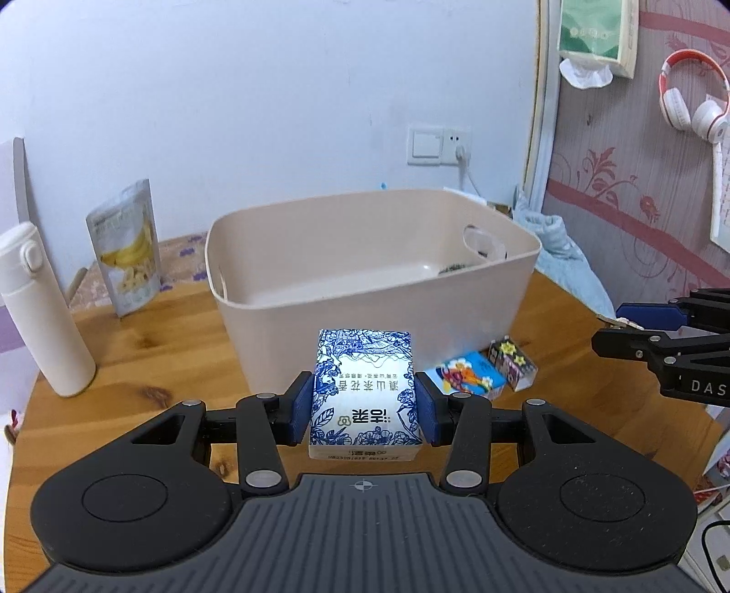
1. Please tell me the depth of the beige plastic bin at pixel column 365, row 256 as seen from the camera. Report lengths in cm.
44.1
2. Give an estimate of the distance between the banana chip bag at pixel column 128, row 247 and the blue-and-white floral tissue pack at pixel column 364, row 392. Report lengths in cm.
38.9
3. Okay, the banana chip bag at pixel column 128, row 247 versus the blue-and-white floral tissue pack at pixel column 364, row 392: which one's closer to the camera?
blue-and-white floral tissue pack
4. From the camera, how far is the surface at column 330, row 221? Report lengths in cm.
39.9
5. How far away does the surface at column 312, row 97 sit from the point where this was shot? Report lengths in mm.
551
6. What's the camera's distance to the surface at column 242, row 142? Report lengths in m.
0.546
